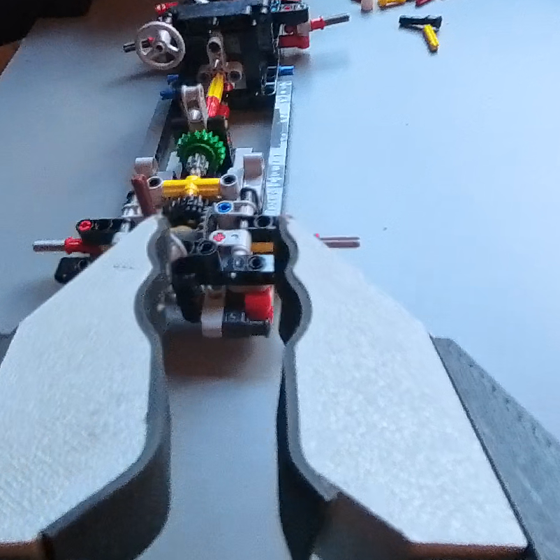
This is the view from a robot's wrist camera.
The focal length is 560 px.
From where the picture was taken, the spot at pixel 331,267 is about 11.5 centimeters away.
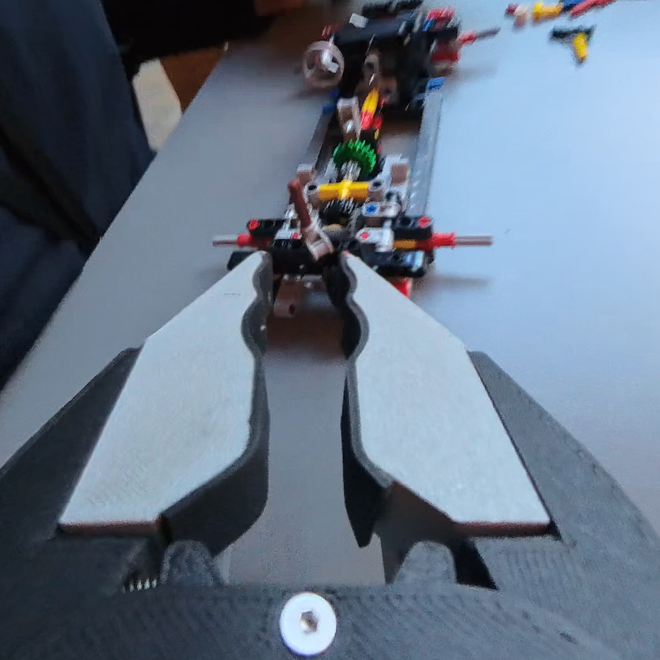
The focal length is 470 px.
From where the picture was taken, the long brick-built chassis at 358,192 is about 22.1 centimeters away.
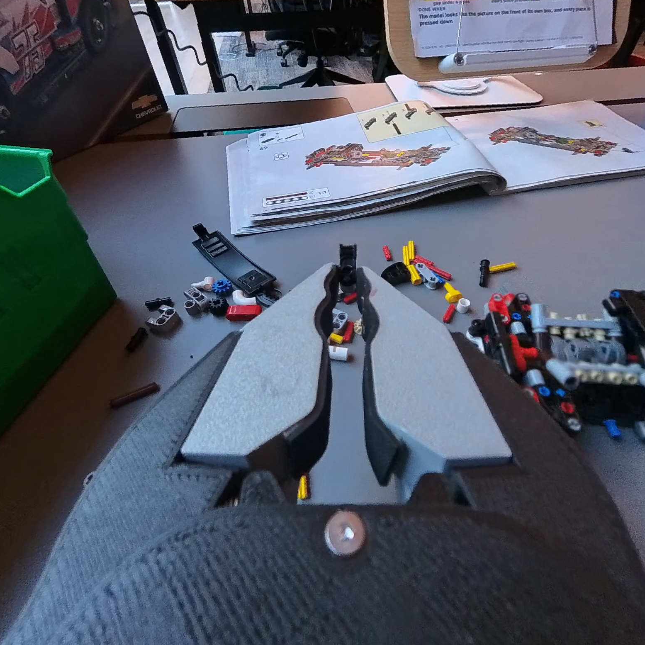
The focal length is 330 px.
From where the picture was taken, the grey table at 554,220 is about 28.3 centimeters away.
